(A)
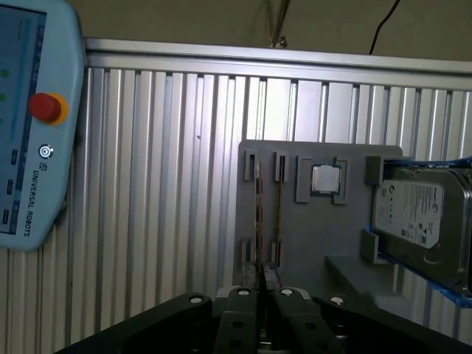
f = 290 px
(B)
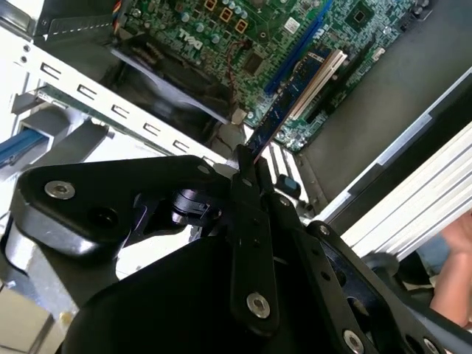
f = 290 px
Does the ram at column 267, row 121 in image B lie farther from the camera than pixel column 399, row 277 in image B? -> no
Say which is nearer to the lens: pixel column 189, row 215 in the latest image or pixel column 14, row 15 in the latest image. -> pixel column 189, row 215 in the latest image
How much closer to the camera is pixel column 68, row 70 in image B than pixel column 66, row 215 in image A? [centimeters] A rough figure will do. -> 20 centimetres
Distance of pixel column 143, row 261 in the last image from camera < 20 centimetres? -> no
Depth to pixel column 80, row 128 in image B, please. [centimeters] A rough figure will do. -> 34 centimetres
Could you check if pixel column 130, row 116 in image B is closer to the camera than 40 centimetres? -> yes
